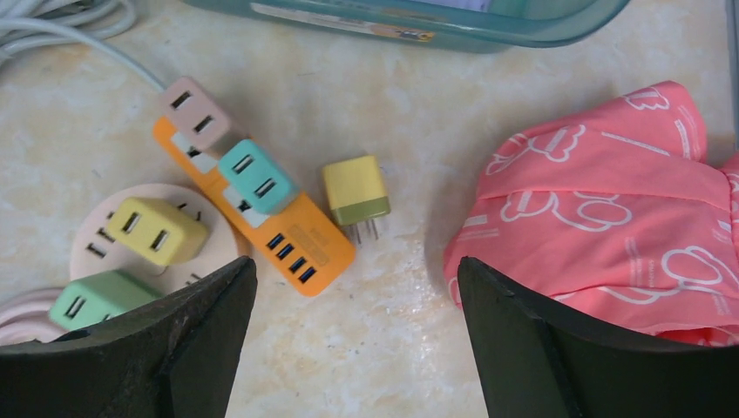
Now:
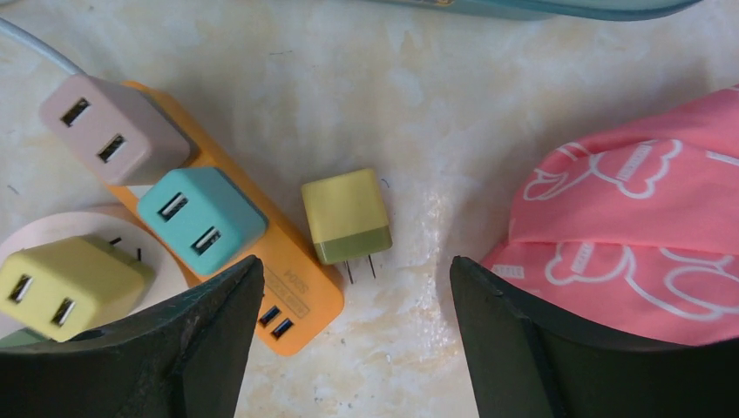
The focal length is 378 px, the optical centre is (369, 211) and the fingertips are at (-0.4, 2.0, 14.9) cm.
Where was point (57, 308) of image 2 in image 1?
[155, 237]
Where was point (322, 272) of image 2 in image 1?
[338, 230]
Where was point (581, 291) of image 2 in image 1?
[524, 223]
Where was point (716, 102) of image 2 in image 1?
[611, 103]
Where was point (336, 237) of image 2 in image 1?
[348, 204]
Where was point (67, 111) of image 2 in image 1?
[175, 100]
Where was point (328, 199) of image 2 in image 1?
[342, 176]
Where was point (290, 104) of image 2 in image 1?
[312, 111]
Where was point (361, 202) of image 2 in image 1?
[367, 178]
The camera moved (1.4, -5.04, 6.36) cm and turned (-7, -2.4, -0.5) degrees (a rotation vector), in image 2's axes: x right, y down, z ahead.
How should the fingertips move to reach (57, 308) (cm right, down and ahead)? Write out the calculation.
Match in image 1: (155, 237)
Lens distortion: small
Without the rotation = (155, 237) rotated by (7, 2.4, 0.5) degrees = (176, 189)
Shift in x = 176 - 57 = 119 px
Pixels from centre = 176 - 369 = -193 px
Depth = (focal length * move right - pixels from centre * move ahead) / shift = (378 * 1.4 - (-193) * 6.36) / 119 = (529.2 - (-1227.48)) / 119 = 1756.68 / 119 = 14.8 cm
Right of the camera: about -12.4 cm
Down from the camera: about 3.9 cm
Offset = (right, down, depth) - fingertips = (-12.4, 3.9, 14.8) - (-0.4, 2.0, 14.9) = (-12.0, 1.9, -0.1) cm
Would the fingertips close on that exact spot? no
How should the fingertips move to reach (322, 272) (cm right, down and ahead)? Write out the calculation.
Match in image 1: (338, 230)
Lens distortion: small
Without the rotation = (338, 230) rotated by (7, 2.4, 0.5) degrees = (354, 184)
Shift in y = 184 - 272 = -88 px
Pixels from centre = 184 - 211 = -27 px
Depth = (focal length * move down - pixels from centre * move ahead) / shift = (378 * (-5.04) - (-27) * 6.36) / (-88) = (-1905.12 - (-171.72)) / (-88) = -1733.4 / (-88) = 19.7 cm
Right of the camera = (x - centre x) * depth / focal length = (322 - 369) * 19.7 / 378 = -2.4 cm
Down from the camera = (y - centre y) * depth / focal length = (272 - 211) * 19.7 / 378 = 3.2 cm
Offset = (right, down, depth) - fingertips = (-2.4, 3.2, 19.7) - (-0.4, 2.0, 14.9) = (-2.0, 1.2, 4.8) cm
Would the fingertips close on that exact spot? no
